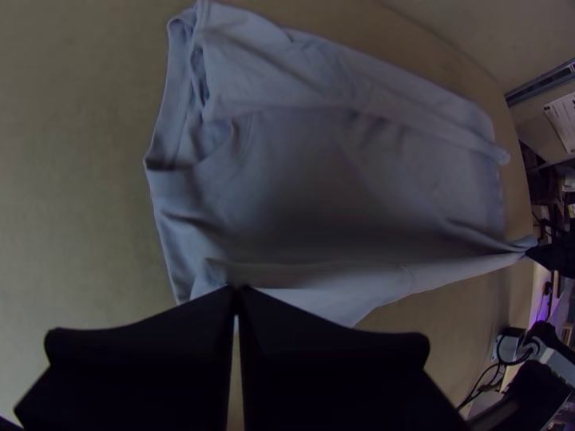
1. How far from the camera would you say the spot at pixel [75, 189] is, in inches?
7.2 inches.
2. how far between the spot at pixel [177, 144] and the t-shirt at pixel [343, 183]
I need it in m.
About 0.167 metres apart.
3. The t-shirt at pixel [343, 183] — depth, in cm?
It's roughly 28.4 centimetres from the lens.
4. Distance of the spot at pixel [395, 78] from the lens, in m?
Somewhere near 0.346 metres.
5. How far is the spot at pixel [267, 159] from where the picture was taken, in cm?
25.4 centimetres or so.
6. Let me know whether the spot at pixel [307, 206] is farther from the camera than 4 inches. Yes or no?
Yes
